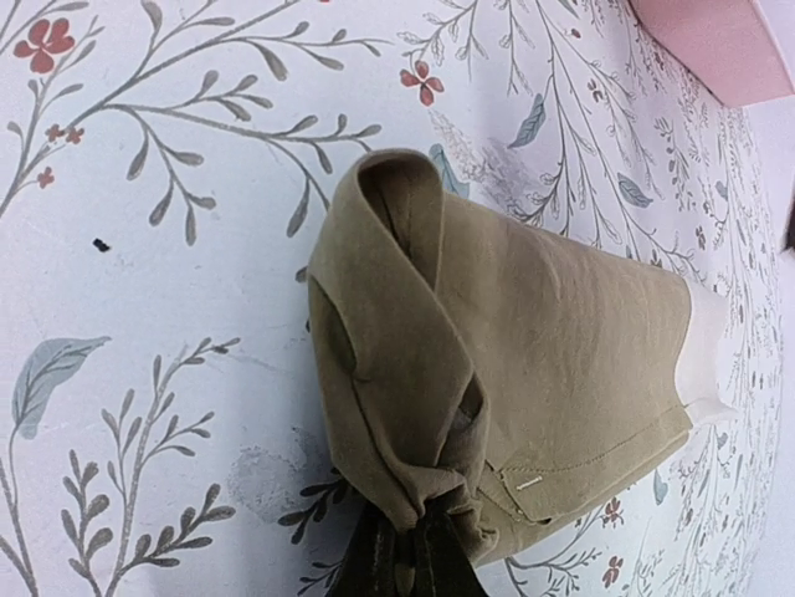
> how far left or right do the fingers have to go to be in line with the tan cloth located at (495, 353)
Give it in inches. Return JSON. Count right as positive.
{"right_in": 1.0}
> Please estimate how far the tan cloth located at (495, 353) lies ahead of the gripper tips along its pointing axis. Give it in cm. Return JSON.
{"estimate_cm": 3.4}
